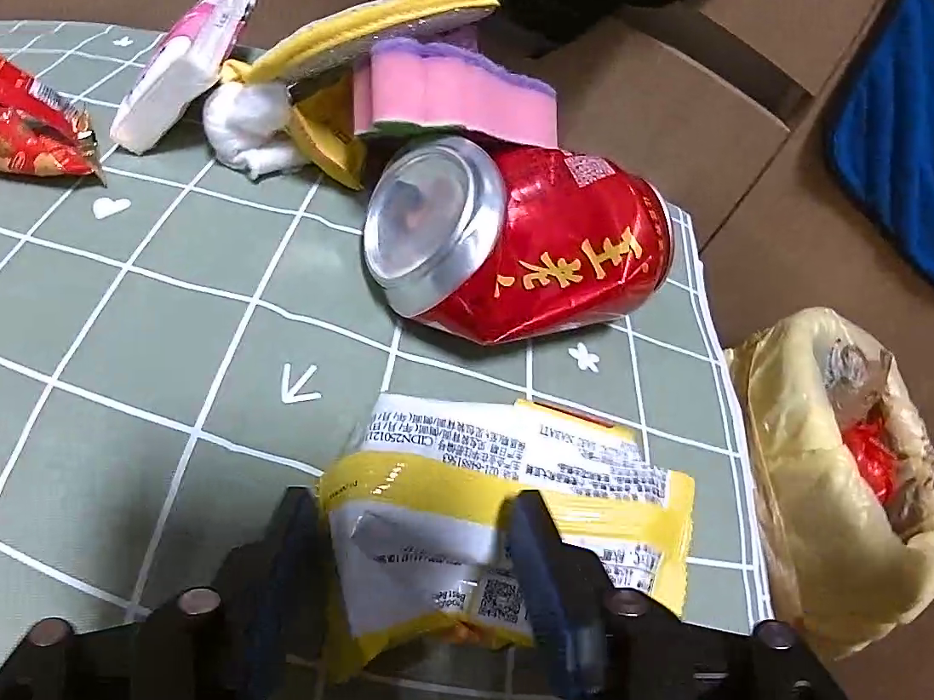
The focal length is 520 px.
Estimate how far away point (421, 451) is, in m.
0.12
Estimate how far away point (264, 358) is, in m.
0.15
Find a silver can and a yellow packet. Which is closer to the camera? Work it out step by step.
Silver can: pixel (434, 213), depth ≈ 15.6 cm
Yellow packet: pixel (410, 505), depth ≈ 10.9 cm
Compare the depths: 10.9 < 15.6
Closer: yellow packet
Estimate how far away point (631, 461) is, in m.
0.12
